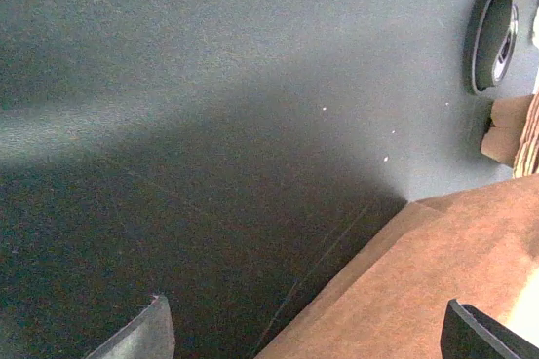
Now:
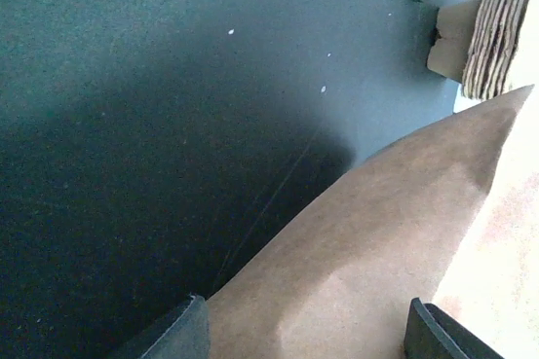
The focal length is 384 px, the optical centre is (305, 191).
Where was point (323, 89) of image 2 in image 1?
[385, 159]
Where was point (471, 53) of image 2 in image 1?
[522, 142]
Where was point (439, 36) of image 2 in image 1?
[492, 125]
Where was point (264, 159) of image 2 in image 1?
[334, 208]
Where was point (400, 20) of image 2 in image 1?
[455, 109]
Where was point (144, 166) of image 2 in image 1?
[254, 196]
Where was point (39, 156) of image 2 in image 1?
[199, 175]
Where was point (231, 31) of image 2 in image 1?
[324, 108]
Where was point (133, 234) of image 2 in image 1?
[238, 245]
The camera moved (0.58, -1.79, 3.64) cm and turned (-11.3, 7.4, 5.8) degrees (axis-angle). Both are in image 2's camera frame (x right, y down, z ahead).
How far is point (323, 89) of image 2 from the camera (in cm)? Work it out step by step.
Same point in image 1: (385, 159)
Lens distortion: small
With the camera's turn undone = (385, 159) rotated by (11.3, -7.4, -5.8) degrees = (329, 76)
Parallax in y = 76 - 89 = -13 px
Pixels from centre = 76 - 191 = -115 px
Depth = (focal length · move down - pixels from centre · move ahead) / parallax = (384 · (-1.79) - (-115) · 3.64) / (-13) = (-687.36 - (-418.6)) / (-13) = -268.76 / (-13) = 20.7 cm
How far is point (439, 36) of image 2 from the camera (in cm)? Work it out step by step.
Same point in image 1: (492, 125)
Lens distortion: small
With the camera's turn undone = (492, 125) rotated by (11.3, -7.4, -5.8) degrees = (431, 32)
Parallax in x = 431 - 439 = -8 px, too small to triangulate
Depth by eye ≈ 39.1 cm
